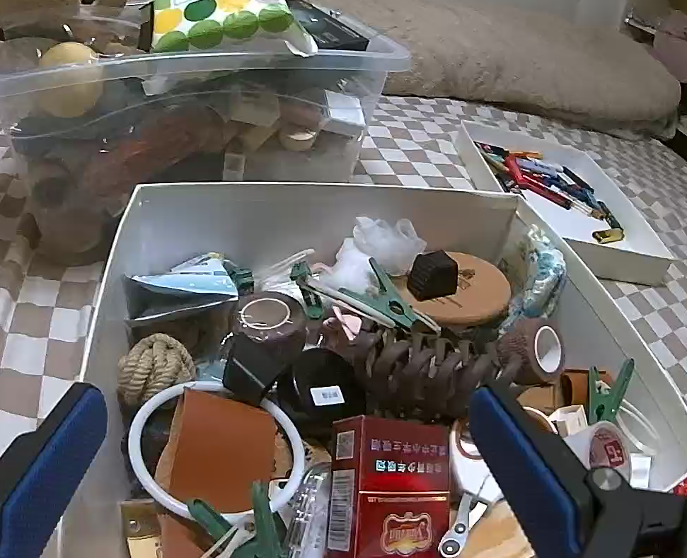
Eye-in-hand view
The z-distance from the camera to pixel (232, 314) is 249mm.
Straight-line distance, pixel (605, 51) to pixel (579, 206): 789mm.
Measured from the camera, the farther of pixel (579, 206) and pixel (368, 421) is pixel (579, 206).
distance from pixel (405, 335) to pixel (232, 314) is roughly 103mm
In this image, the depth of pixel (605, 51) is roughly 987mm.
The camera depth at pixel (618, 192) is 601mm.
